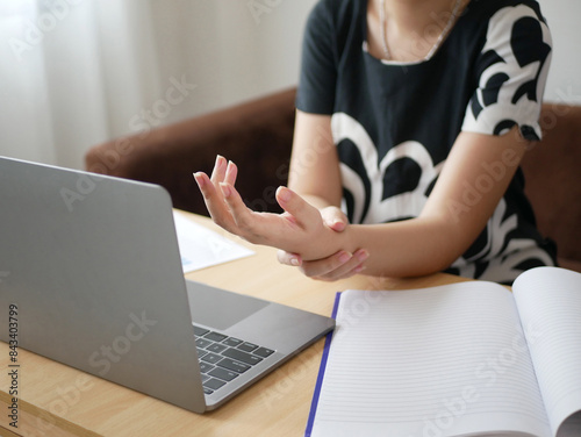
> Need depth of the laptop keyboard at (x=224, y=357) from the camera. Give it in cm.
123 cm
